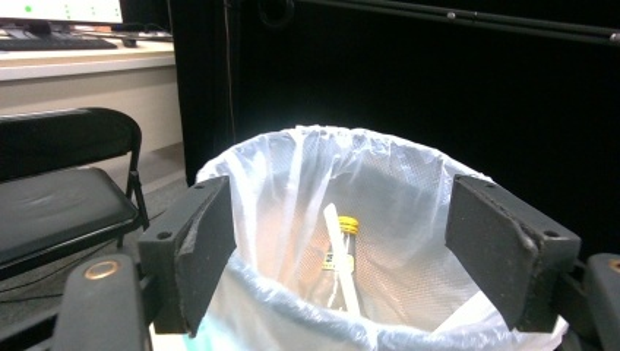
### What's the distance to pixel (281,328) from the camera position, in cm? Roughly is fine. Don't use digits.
Thirteen centimetres.

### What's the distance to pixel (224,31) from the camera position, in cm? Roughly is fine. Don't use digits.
One hundred thirty-two centimetres.

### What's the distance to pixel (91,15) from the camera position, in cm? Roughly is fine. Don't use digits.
One hundred forty-three centimetres.

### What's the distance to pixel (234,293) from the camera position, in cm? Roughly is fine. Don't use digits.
Fifteen centimetres.

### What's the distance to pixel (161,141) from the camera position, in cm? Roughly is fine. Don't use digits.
One hundred sixty-seven centimetres.

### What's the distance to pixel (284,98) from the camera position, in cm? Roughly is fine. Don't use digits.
One hundred forty-two centimetres.

